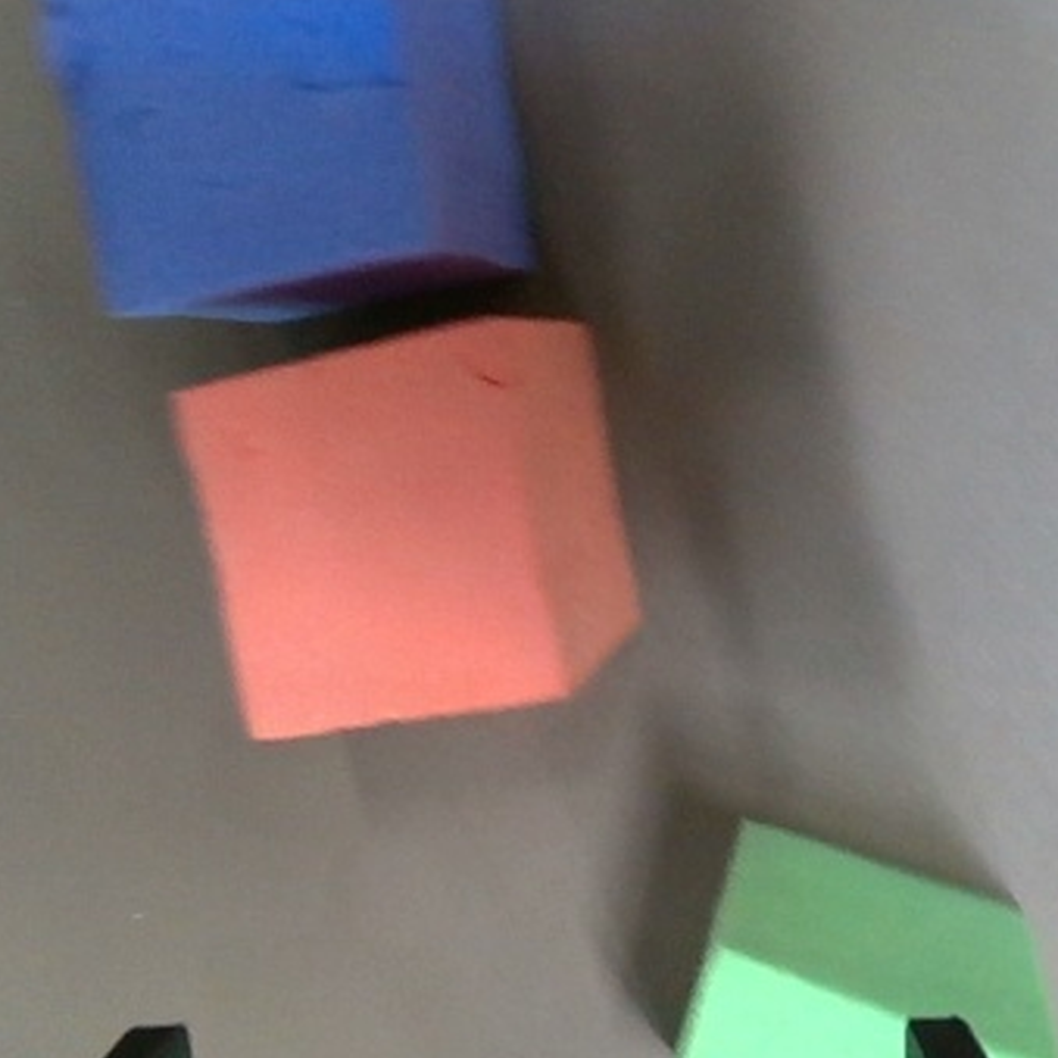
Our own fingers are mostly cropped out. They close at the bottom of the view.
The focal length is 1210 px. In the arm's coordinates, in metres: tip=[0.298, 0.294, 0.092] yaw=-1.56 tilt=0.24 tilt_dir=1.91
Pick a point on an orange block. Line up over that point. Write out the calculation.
Orange block: at (407, 494)
Where the gripper would land: (677, 789)
Error right in the image ≈ -0.033 m
Error up in the image ≈ 0.069 m
Image right, in the arm's axes = (cos(yaw), sin(yaw)) = (cos(-1.56), sin(-1.56)) = (0.011, -1.000)
Image up, in the arm's axes = (-sin(yaw), cos(yaw)) = (1.000, 0.011)
Move = error right * image right + error up * image up = -0.033 * (0.011, -1.000) + 0.069 * (1.000, 0.011) = (0.069, 0.034) m
Target = tip + move = (0.298, 0.294) + (0.069, 0.034) = (0.367, 0.328) m
Length of the move = sqrt(0.069^2 + 0.034^2) = 0.077 m
Already lined up (within 0.02 m)? 0.077 >= 0.02, so no
